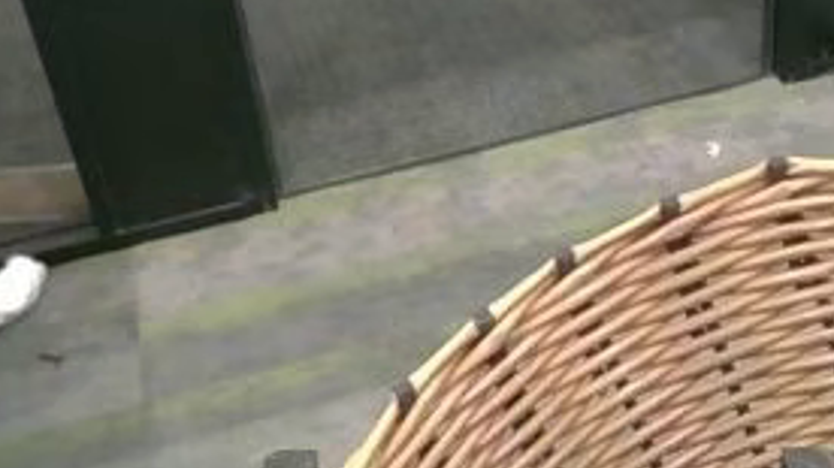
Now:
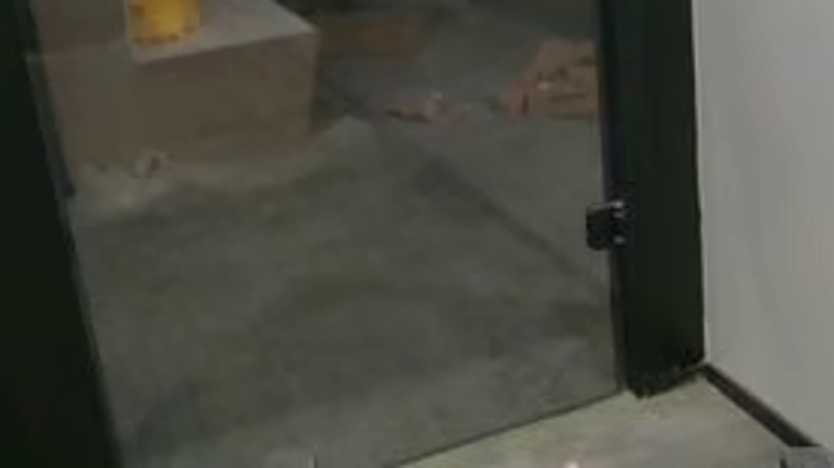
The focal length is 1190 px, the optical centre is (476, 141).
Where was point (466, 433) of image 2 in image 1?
[605, 108]
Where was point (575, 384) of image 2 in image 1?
[717, 66]
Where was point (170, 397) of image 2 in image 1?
[312, 55]
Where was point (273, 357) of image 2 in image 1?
[415, 20]
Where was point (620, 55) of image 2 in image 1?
out of view
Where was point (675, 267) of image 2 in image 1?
out of view
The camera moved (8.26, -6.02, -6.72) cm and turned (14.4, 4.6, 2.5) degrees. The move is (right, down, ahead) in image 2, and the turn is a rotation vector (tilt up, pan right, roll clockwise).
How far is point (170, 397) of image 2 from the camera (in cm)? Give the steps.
Match in image 1: (312, 55)
Lens distortion: small
With the camera's turn undone = (312, 55) rotated by (-14.4, -4.6, -2.5) degrees = (213, 367)
Disparity in x = 213 − 170 = 43 px
Pixels from centre = 213 − 476 = -263 px
Depth = (focal length × move right − pixels from centre × move ahead) / disparity = (1190 × 8.26 − (-263) × (-6.72)) / 43 = (9829.4 − 1767.36) / 43 = 8062.04 / 43 = 187.5 cm
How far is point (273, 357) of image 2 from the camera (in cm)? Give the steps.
Match in image 1: (415, 20)
Lens distortion: small
With the camera's turn undone = (415, 20) rotated by (-14.4, -4.6, -2.5) degrees = (319, 326)
Disparity in x = 319 − 273 = 46 px
Pixels from centre = 319 − 476 = -157 px
Depth = (focal length × move right − pixels from centre × move ahead) / disparity = (1190 × 8.26 − (-157) × (-6.72)) / 46 = (9829.4 − 1055.04) / 46 = 8774.36 / 46 = 190.7 cm
